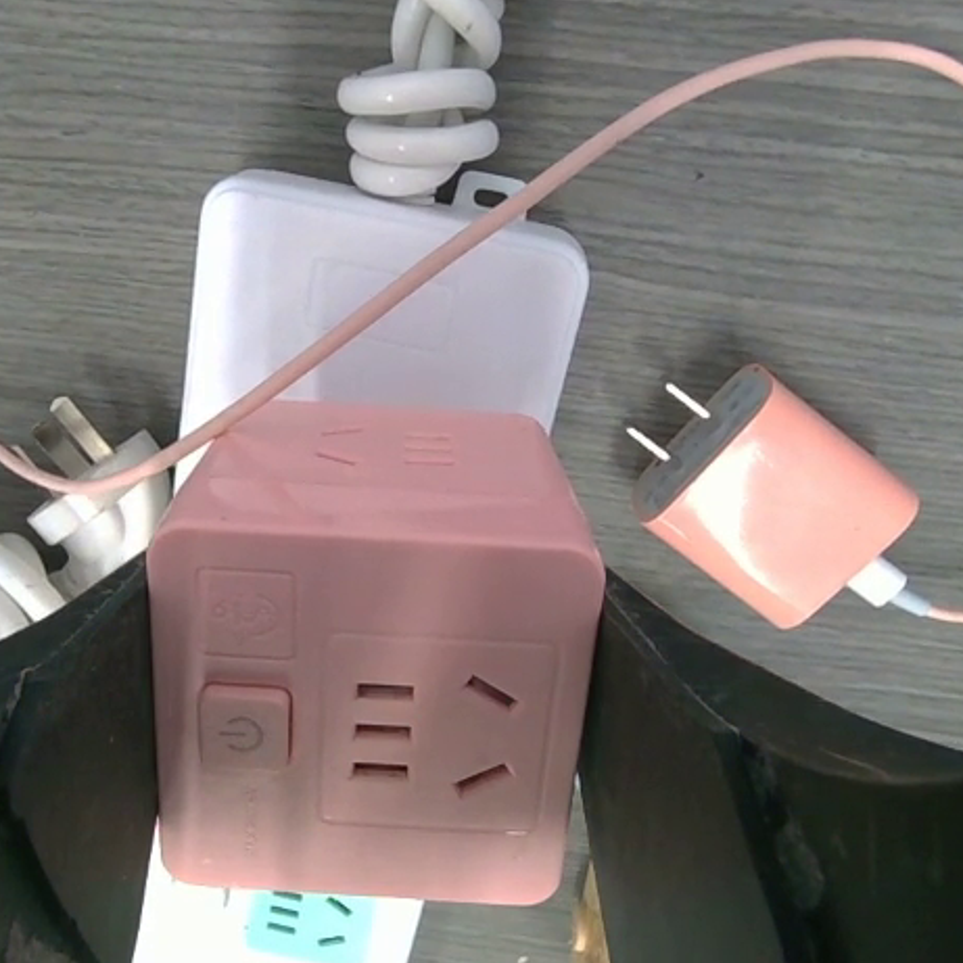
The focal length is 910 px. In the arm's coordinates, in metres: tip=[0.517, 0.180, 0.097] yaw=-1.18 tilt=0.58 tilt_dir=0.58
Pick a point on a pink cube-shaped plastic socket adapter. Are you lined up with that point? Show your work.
Pink cube-shaped plastic socket adapter: pixel (379, 567)
Where the gripper would land: (375, 568)
Error right in the image ≈ 0.006 m
Error up in the image ≈ 0.016 m
Image right, in the arm's axes = (cos(yaw), sin(yaw)) = (cos(-1.18), sin(-1.18)) = (0.381, -0.925)
Image up, in the arm's axes = (-sin(yaw), cos(yaw)) = (0.925, 0.381)
Move = error right × image right + error up × image up = 0.006 × (0.381, -0.925) + 0.016 × (0.925, 0.381) = (0.017, 0.001) m
Goal = tip + move = (0.517, 0.180) + (0.017, 0.001) = (0.534, 0.181) m
Distance to move = √(0.017² + 0.001²) = 0.017 m
Lined up (within 0.02 m)? 0.017 < 0.02, so yes
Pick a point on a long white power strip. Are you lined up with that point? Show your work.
Long white power strip: pixel (306, 243)
Where the gripper would land: (375, 568)
Error right in the image ≈ -0.020 m
Error up in the image ≈ 0.049 m
Image right, in the arm's axes = (cos(yaw), sin(yaw)) = (cos(-1.18), sin(-1.18)) = (0.381, -0.925)
Image up, in the arm's axes = (-sin(yaw), cos(yaw)) = (0.925, 0.381)
Move = error right × image right + error up × image up = -0.020 × (0.381, -0.925) + 0.049 × (0.925, 0.381) = (0.038, 0.037) m
Goal = tip + move = (0.517, 0.180) + (0.038, 0.037) = (0.555, 0.217) m
Distance to move = √(0.038² + 0.037²) = 0.053 m
Lined up (within 0.02 m)? 0.053 ≥ 0.02, so no
